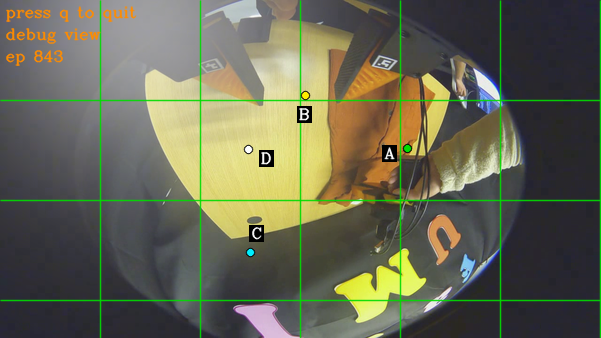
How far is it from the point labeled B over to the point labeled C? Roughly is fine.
643 mm.

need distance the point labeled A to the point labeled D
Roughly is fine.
603 mm.

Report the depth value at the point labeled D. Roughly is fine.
302 mm.

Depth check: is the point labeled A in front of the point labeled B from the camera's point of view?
No.

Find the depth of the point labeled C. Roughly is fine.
496 mm.

